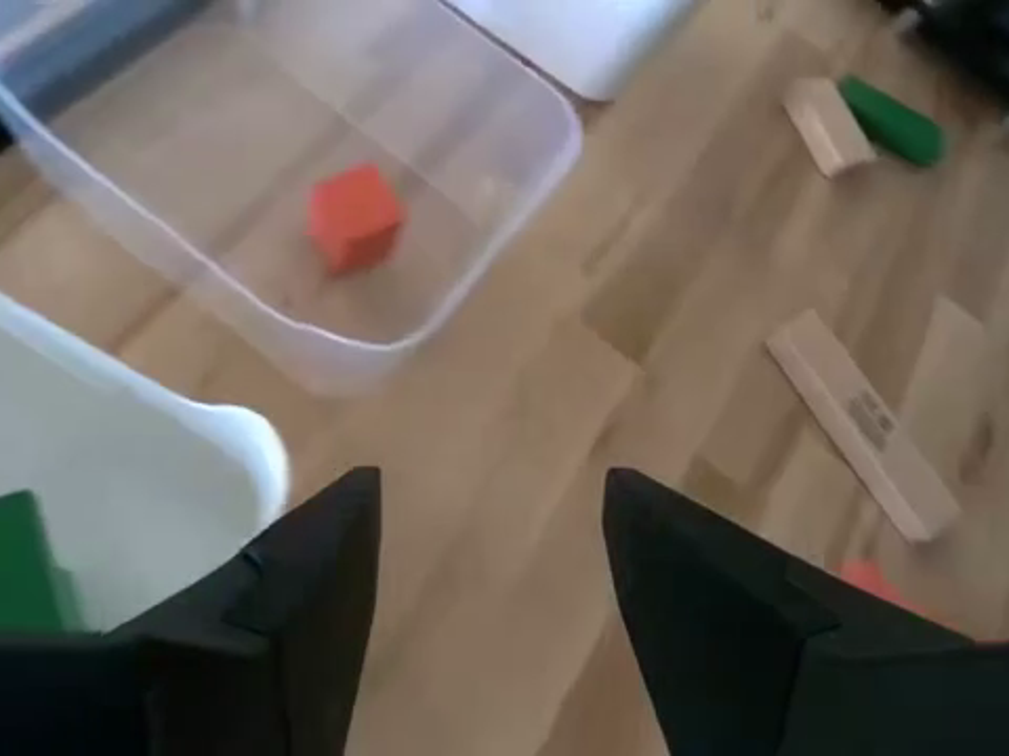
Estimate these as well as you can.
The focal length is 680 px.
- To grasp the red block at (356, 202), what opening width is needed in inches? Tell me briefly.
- Looks like 1.6 in.
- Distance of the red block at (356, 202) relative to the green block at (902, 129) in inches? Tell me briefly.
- 14.5 in
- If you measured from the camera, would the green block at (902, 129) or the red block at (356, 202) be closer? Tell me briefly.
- Going with the red block.
